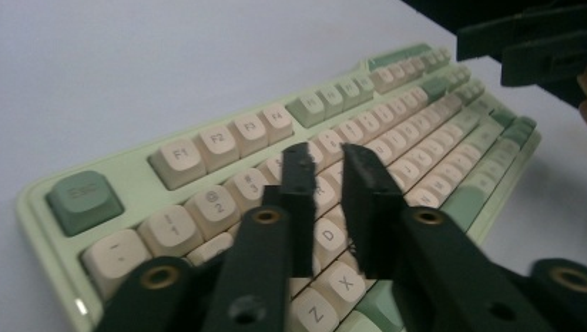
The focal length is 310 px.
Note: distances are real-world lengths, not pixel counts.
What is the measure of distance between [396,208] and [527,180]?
27.2 cm

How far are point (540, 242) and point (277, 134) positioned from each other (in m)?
0.215

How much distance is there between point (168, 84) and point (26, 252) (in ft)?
0.430

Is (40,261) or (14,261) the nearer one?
(40,261)

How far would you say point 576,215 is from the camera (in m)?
0.263

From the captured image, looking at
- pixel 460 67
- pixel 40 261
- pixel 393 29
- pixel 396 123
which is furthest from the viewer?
pixel 393 29

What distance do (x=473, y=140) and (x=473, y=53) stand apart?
6.6 centimetres

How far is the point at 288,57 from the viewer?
288 millimetres

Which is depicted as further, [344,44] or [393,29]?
[393,29]

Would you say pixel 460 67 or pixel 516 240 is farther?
pixel 460 67

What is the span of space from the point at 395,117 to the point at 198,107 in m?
0.134

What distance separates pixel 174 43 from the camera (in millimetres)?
249

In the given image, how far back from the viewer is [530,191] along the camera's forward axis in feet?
0.875

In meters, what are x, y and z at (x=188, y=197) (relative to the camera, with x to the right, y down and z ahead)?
(-0.043, 0.013, 0.129)

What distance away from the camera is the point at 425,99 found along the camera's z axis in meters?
0.239

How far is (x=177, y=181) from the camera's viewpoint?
12.9 cm

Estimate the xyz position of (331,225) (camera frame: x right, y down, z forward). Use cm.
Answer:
(1.7, 2.7, 13.9)

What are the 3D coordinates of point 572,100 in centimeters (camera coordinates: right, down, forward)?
(39.0, -9.2, 42.9)

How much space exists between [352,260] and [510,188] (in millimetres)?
157

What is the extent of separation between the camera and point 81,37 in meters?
0.220

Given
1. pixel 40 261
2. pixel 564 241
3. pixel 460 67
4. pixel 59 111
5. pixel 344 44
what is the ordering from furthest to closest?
pixel 344 44
pixel 460 67
pixel 564 241
pixel 59 111
pixel 40 261

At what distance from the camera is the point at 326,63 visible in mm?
302

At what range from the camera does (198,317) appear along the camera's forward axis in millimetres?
61
